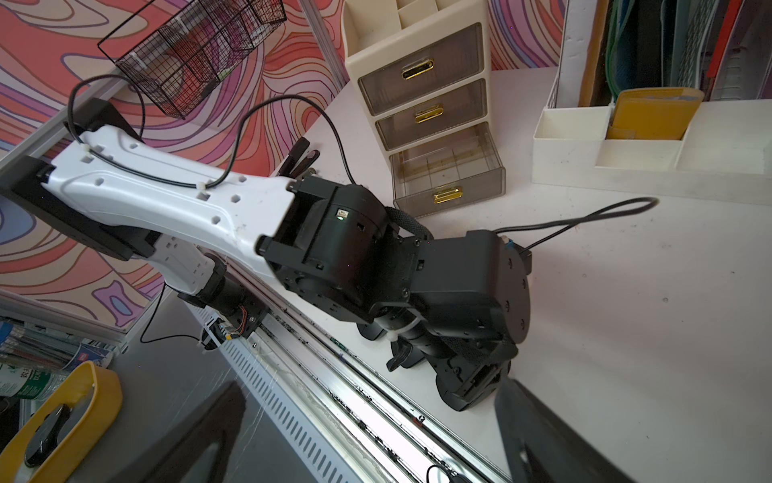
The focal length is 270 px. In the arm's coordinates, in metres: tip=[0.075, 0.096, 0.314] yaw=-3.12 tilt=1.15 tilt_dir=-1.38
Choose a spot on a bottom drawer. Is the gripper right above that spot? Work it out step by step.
Bottom drawer: at (440, 186)
Spot straight below the gripper: (468, 444)
Error right in the picture ≈ 0.027 m (as if seen from straight overhead; perspective puts the point's pixel left of the landing spot)
Error up in the picture ≈ 0.336 m
Picture right, in the arm's axes = (cos(yaw), sin(yaw)) = (cos(-3.12), sin(-3.12)) = (-1.000, -0.022)
Picture up, in the arm's axes = (-sin(yaw), cos(yaw)) = (0.022, -1.000)
Move = error right × picture right + error up × picture up = 0.027 × (-1.000, -0.022) + 0.336 × (0.022, -1.000) = (-0.020, -0.337) m
Target = tip + move = (0.075, 0.096) + (-0.020, -0.337) = (0.055, -0.241) m
Distance to move = √((-0.020)² + (-0.337)²) = 0.338 m
Lined up (within 0.02 m)? 0.338 ≥ 0.02, so no
